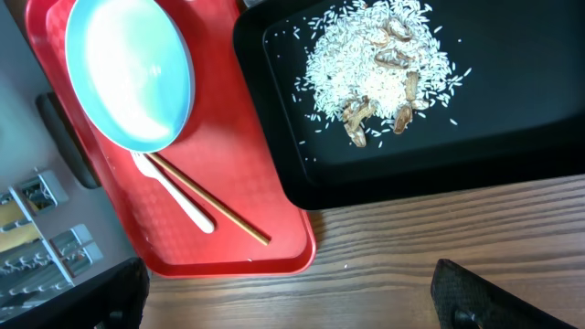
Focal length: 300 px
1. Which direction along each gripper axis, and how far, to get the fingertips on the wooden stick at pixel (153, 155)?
Left 177 millimeters, down 77 millimeters and forward 276 millimeters
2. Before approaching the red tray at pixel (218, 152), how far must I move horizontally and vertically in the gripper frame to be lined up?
Left 86 millimeters and down 61 millimeters
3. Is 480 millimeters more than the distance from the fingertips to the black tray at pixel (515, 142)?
Yes
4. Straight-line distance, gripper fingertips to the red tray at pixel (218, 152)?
Approximately 272 millimeters
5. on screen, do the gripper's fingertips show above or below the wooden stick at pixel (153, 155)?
Below
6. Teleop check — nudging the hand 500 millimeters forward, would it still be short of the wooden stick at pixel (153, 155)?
No
